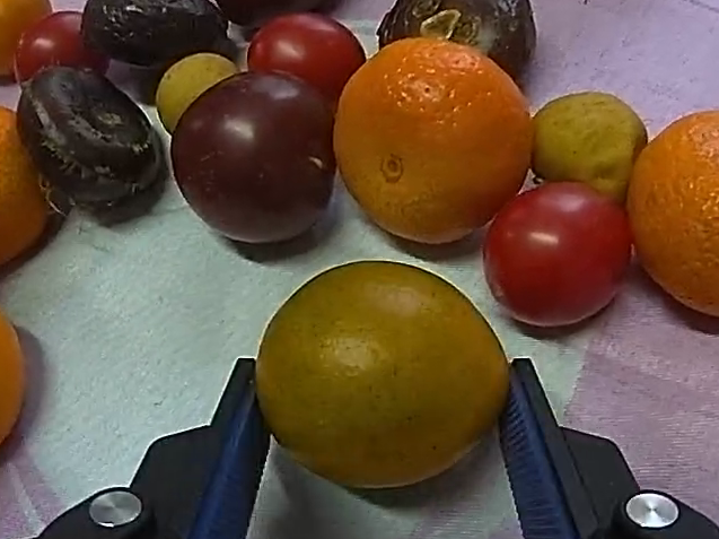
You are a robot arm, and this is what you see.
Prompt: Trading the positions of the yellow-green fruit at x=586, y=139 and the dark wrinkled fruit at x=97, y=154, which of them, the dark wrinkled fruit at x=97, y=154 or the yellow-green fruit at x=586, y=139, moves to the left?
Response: the yellow-green fruit

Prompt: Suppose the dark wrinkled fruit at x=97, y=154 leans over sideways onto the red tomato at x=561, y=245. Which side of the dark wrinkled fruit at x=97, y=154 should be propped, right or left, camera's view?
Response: right

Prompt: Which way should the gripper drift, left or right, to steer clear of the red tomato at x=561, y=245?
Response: left

